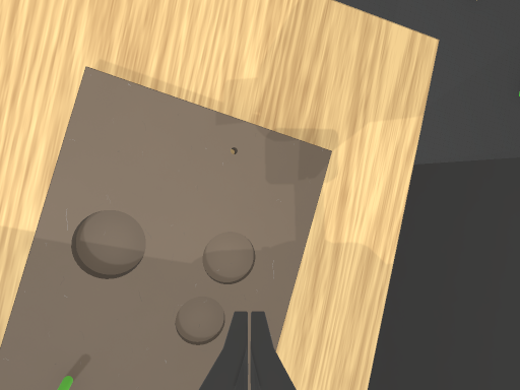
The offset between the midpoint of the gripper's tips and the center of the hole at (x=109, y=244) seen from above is 6.1cm.
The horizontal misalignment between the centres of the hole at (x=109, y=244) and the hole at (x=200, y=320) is 6.9cm.
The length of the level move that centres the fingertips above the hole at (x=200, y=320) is 3.2cm.
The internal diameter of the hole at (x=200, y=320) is 2.9cm.
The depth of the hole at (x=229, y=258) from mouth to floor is 0.5cm.
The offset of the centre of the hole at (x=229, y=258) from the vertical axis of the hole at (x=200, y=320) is 4.1cm.
